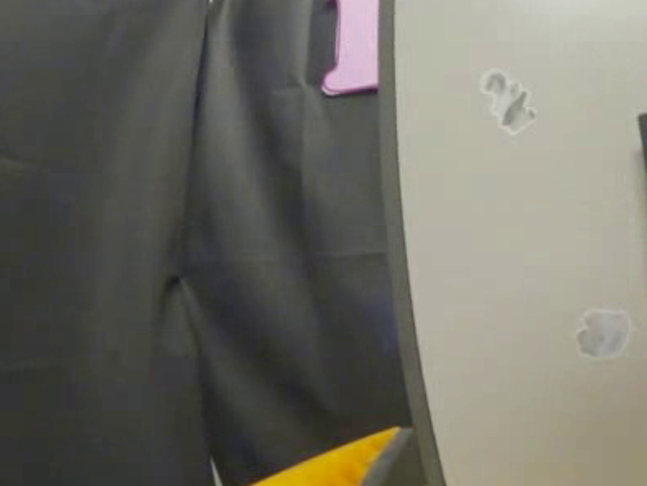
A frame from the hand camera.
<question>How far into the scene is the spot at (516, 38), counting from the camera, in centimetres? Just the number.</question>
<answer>43.3</answer>
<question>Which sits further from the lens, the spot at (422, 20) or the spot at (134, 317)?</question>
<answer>spot at (134, 317)</answer>
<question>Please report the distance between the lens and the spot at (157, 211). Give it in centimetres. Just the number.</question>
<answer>117.3</answer>
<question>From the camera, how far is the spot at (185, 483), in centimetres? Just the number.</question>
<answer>105.3</answer>
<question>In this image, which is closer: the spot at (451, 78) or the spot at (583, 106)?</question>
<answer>spot at (583, 106)</answer>
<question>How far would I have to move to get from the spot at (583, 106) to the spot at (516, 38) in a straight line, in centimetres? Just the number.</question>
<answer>10.3</answer>
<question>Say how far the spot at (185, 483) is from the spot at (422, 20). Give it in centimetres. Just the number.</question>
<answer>111.8</answer>
